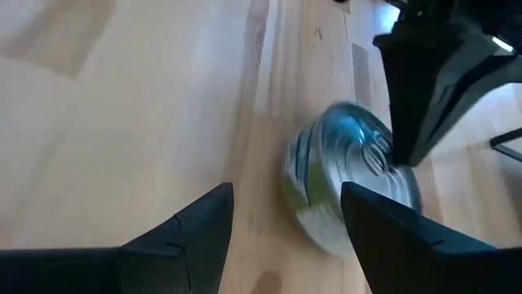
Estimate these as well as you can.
Would the gripper have to move left or right to meet the grey-lidded tin located at (338,153)? The side of the gripper that the grey-lidded tin located at (338,153) is on is the right.
what's the forward distance to the grey-lidded tin located at (338,153) from the fingertips along the gripper's pointing direction
Measure in centimeters. The forward distance from the fingertips along the tool axis to the grey-lidded tin located at (338,153) is 3.6 centimeters.
